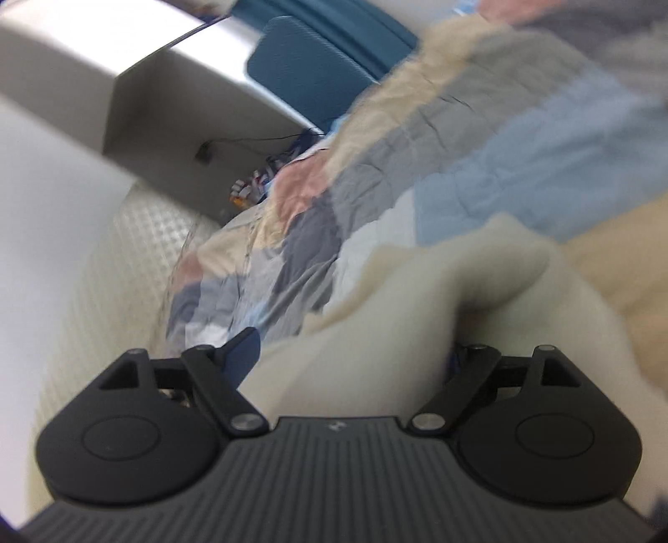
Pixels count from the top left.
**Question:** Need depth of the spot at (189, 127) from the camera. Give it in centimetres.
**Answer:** 136.7 cm.

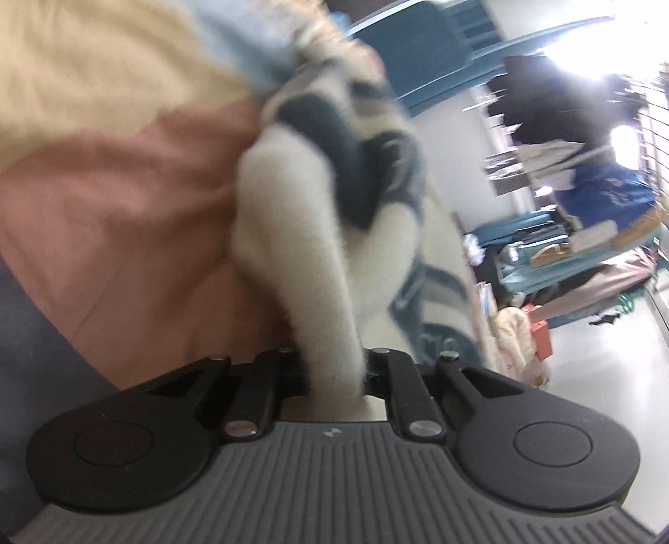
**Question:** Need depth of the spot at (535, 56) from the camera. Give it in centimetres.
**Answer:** 119.9 cm.

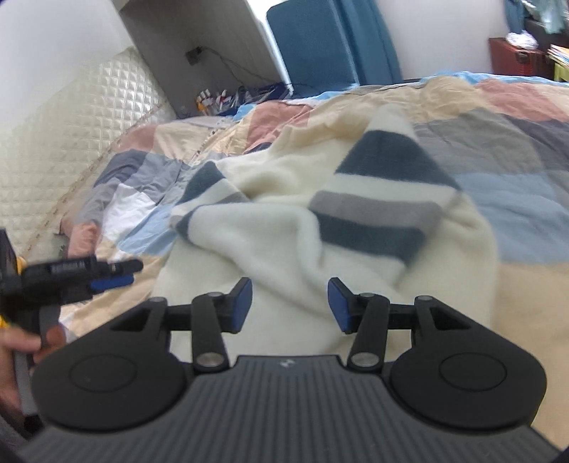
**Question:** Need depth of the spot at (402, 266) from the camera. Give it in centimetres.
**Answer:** 23.4 cm.

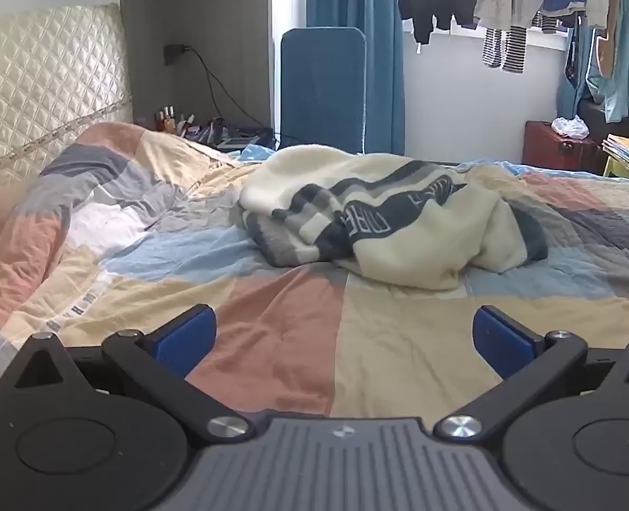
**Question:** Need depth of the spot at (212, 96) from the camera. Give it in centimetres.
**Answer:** 158.5 cm.

